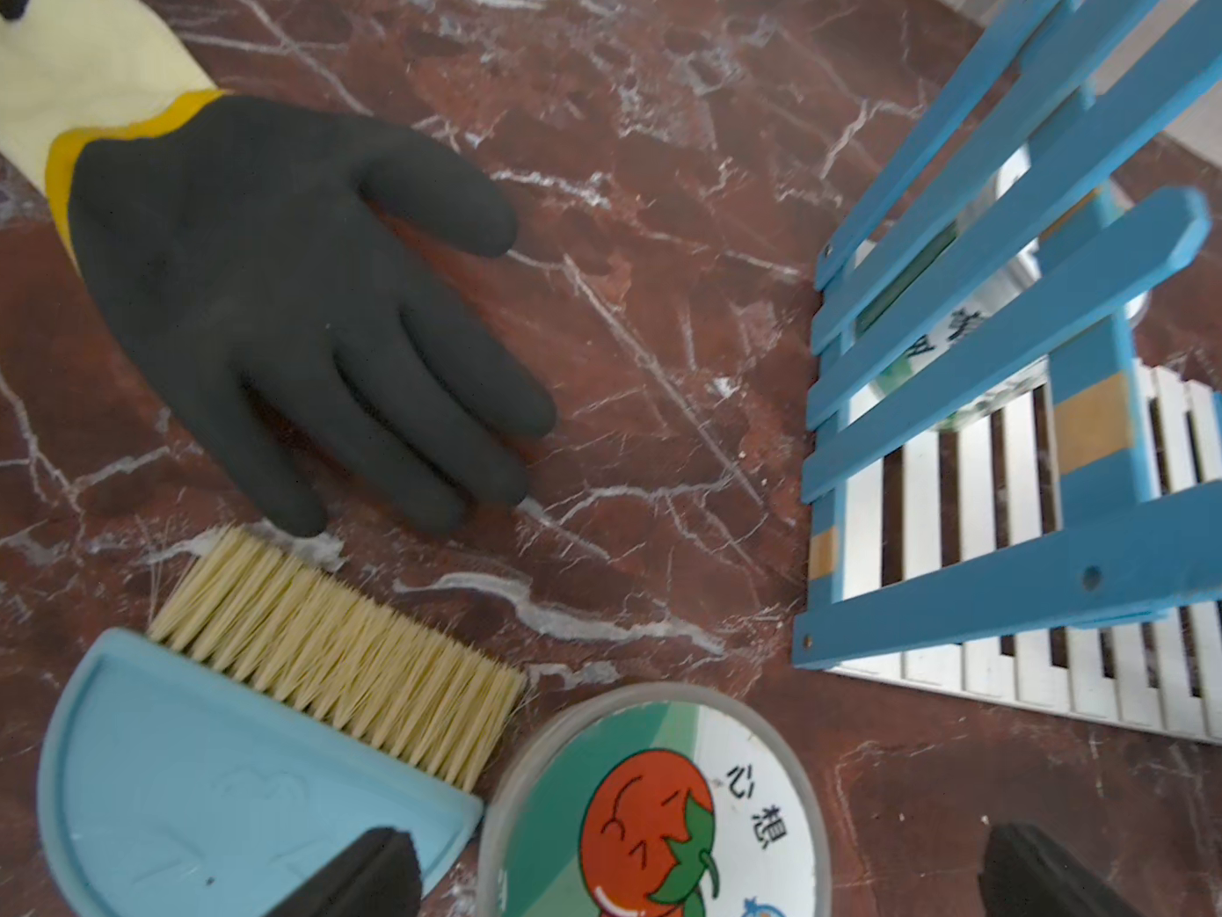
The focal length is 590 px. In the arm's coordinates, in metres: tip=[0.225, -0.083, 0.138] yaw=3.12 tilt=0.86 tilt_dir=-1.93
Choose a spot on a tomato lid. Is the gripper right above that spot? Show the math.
Tomato lid: at (652, 847)
Spot straight below the gripper: (628, 822)
Gap right in the picture ≈ 0.006 m
Gap up in the picture ≈ -0.005 m
Picture right, in the arm's axes = (cos(yaw), sin(yaw)) = (cos(3.12), sin(3.12)) = (-1.000, 0.022)
Picture up, in the arm's axes = (-sin(yaw), cos(yaw)) = (-0.022, -1.000)
Move = gap right × picture right + gap up × picture up = 0.006 × (-1.000, 0.022) + (-0.005) × (-0.022, -1.000) = (-0.006, 0.005) m
New position = tip + move = (0.225, -0.083) + (-0.006, 0.005) = (0.219, -0.078) m
Length of the move = √((-0.006)² + 0.005²) = 0.008 m
Lined up (within 0.02 m)? 0.008 < 0.02, so yes
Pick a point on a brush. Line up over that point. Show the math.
Brush: at (259, 617)
Spot straight below the gripper: (628, 822)
Gap right in the picture ≈ -0.101 m
Gap up in the picture ≈ 0.051 m
Picture right, in the arm's axes = (cos(yaw), sin(yaw)) = (cos(3.12), sin(3.12)) = (-1.000, 0.022)
Picture up, in the arm's axes = (-sin(yaw), cos(yaw)) = (-0.022, -1.000)
Move = gap right × picture right + gap up × picture up = -0.101 × (-1.000, 0.022) + 0.051 × (-0.022, -1.000) = (0.100, -0.053) m
New position = tip + move = (0.225, -0.083) + (0.100, -0.053) = (0.325, -0.136) m
Length of the move = √(0.100² + (-0.053)²) = 0.113 m
Lined up before the move (within 0.02 m)? 0.113 ≥ 0.02, so no
